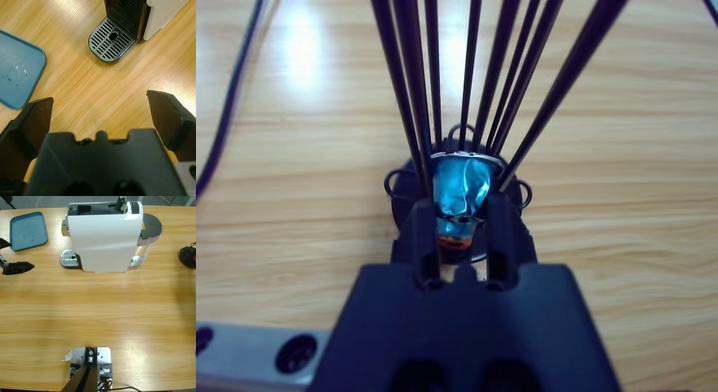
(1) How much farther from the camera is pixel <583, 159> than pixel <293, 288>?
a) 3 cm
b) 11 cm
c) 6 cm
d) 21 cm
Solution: c
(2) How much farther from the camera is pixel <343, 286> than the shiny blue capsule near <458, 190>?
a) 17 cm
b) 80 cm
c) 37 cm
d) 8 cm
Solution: d
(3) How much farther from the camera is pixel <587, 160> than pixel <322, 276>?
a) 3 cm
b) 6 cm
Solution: b
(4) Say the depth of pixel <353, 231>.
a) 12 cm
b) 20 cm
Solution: b
